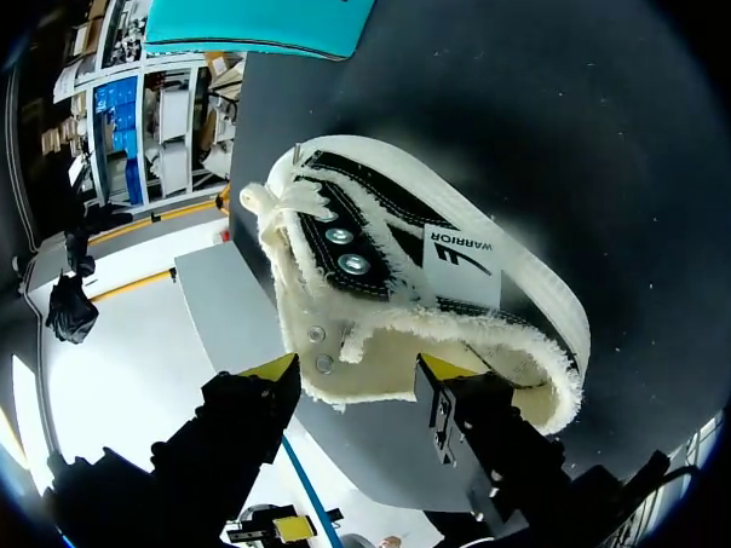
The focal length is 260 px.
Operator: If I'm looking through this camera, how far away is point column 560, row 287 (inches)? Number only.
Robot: 3.9
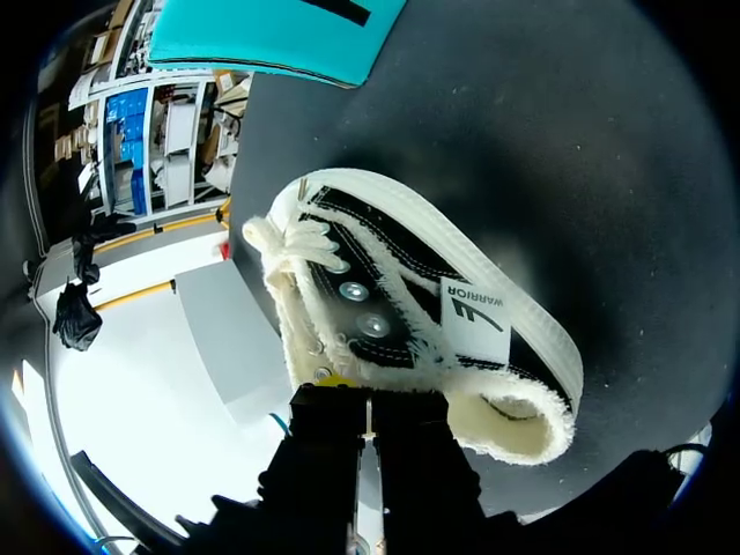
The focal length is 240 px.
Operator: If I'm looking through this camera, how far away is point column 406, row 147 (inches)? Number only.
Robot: 5.6
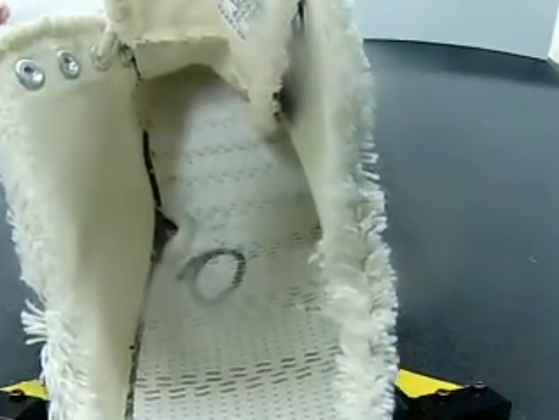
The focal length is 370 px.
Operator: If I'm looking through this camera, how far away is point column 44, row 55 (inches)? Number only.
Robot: 3.4
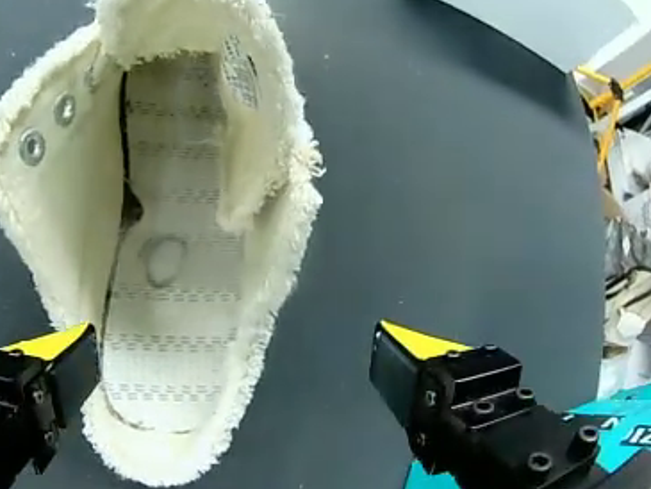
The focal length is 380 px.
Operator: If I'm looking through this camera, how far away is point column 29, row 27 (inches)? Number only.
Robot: 6.0
